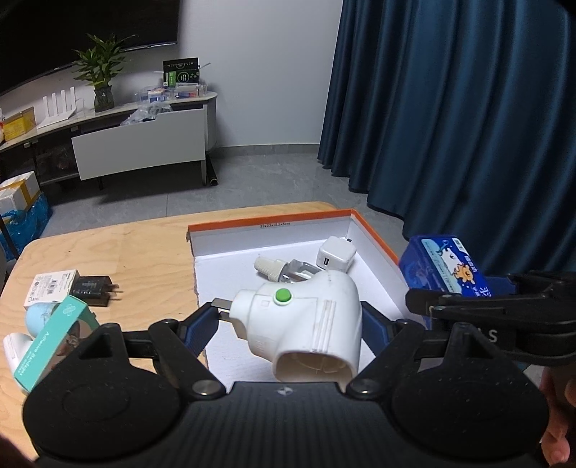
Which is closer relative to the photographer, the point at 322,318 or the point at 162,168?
the point at 322,318

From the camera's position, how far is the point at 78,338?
0.535 ft

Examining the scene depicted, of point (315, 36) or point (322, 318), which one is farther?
point (315, 36)

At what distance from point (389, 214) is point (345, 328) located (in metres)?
1.24

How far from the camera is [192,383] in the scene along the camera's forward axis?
6.1cm

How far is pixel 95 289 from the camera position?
9.66 inches

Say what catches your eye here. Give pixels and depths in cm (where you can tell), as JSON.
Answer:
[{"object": "case", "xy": [446, 266], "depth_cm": 17.2}, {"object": "wooden table", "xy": [144, 252], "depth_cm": 32.9}, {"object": "teal carton", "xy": [50, 347]}, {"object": "white USB charger", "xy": [337, 257], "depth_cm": 31.4}, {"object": "black plug adapter", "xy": [94, 286], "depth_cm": 24.8}, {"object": "small white carton", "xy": [50, 288]}]

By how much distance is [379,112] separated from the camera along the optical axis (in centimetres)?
109.5

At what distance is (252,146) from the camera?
1.60 metres

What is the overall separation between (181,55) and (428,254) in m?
1.52

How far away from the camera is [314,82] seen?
4.668 feet

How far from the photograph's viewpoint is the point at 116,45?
0.80m

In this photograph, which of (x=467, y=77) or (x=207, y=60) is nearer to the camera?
(x=467, y=77)

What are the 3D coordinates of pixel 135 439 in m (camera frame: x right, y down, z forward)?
(-0.031, 0.039, 0.038)

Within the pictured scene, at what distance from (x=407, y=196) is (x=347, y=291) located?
1.14m

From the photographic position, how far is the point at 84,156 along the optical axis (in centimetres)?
82.9

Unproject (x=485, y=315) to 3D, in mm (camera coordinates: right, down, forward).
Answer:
(97, 33, 102)

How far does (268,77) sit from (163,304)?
4.856 ft
